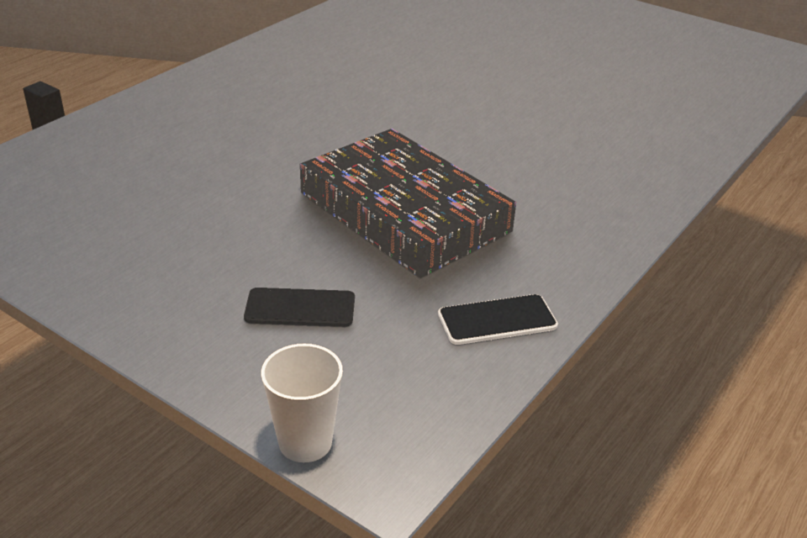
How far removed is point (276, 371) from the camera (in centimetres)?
103.1

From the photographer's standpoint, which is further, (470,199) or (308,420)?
(470,199)

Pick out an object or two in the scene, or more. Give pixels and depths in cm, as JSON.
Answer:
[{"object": "cup", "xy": [304, 414], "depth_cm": 98.4}, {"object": "phone", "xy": [497, 319], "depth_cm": 124.0}]

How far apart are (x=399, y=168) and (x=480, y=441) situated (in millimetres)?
526

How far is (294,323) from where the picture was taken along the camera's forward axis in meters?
1.227

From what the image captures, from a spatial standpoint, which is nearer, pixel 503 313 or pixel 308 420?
pixel 308 420

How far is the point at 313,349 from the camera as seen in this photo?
103.3cm

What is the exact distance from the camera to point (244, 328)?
1.223 metres

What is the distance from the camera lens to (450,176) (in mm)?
1439

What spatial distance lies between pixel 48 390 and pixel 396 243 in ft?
4.342

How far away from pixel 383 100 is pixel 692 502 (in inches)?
43.94

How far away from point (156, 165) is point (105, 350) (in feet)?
1.495

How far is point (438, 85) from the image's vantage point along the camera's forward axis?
1814mm

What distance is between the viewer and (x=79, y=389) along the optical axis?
228.8 centimetres

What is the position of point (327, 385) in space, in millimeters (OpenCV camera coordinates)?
(-85, 130, 1047)

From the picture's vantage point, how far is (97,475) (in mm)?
2077

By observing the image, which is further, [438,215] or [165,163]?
[165,163]

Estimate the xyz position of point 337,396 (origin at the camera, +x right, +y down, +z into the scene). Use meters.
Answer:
(-0.071, 0.137, 1.007)
